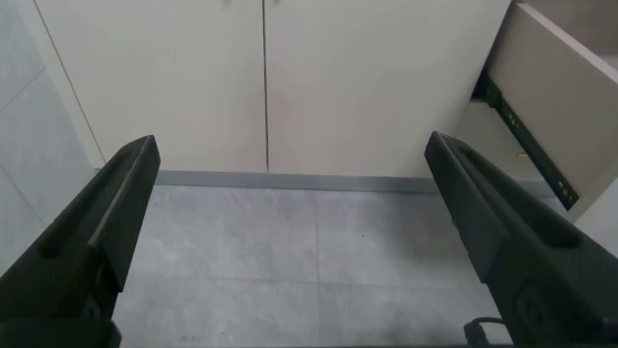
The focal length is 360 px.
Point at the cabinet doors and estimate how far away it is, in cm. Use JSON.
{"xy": [247, 57], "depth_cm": 70.8}
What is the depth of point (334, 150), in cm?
86.4
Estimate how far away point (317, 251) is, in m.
0.885
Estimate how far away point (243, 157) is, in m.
0.901
